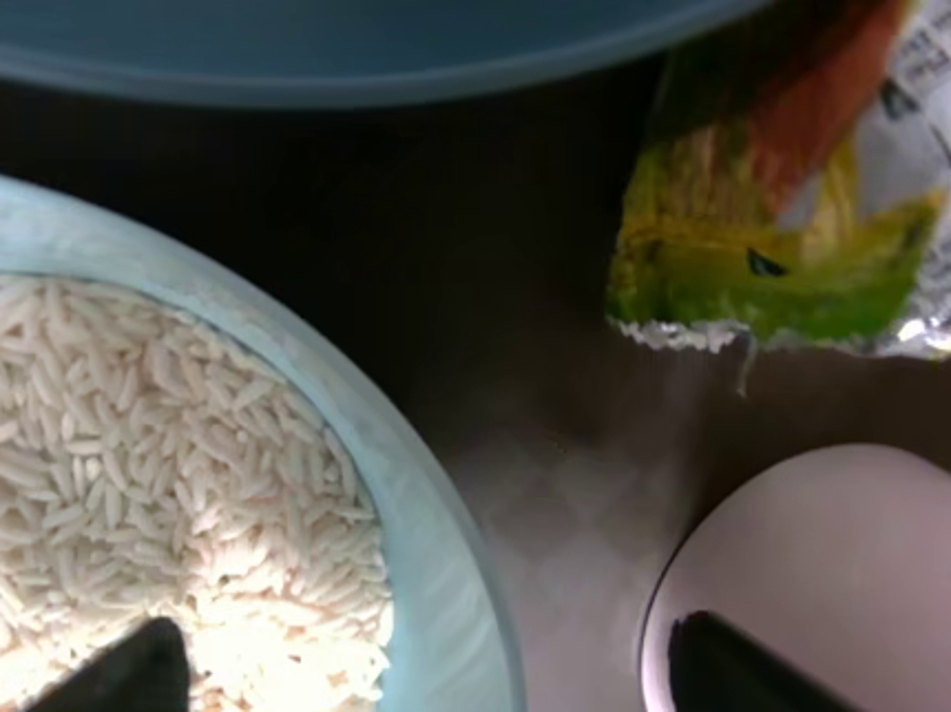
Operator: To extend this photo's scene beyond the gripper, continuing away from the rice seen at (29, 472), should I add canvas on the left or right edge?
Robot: right
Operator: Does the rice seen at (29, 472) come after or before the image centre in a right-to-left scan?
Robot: after
